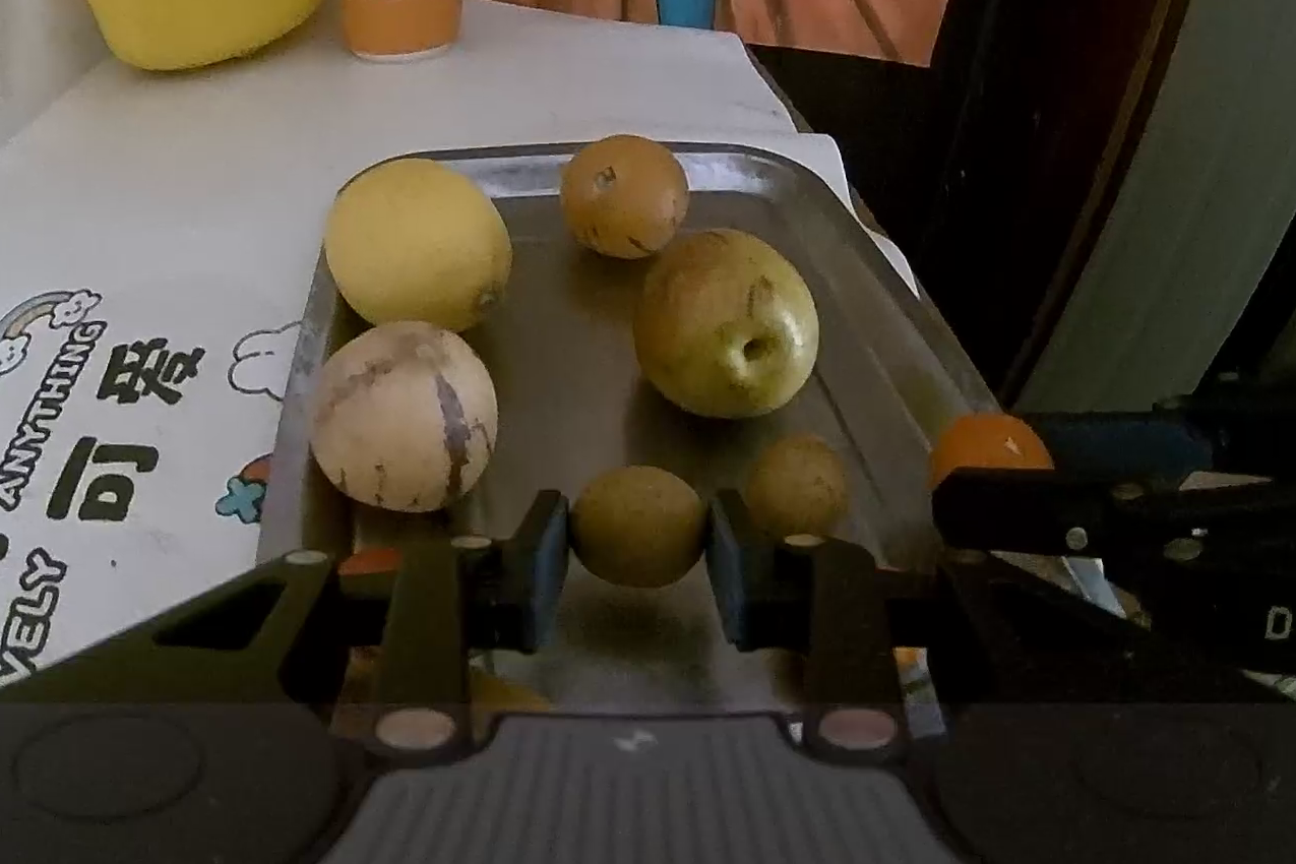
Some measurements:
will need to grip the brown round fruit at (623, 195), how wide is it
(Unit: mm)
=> Something like 47 mm.
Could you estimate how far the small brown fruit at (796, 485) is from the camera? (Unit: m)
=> Approximately 0.179 m.
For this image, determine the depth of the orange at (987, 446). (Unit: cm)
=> About 16.4 cm from the camera.
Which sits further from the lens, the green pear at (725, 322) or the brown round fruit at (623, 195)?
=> The farther one is the brown round fruit.
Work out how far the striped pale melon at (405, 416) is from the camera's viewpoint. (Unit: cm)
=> It's about 16.3 cm away.
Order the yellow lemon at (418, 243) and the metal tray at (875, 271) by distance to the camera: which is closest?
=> That would be the yellow lemon.
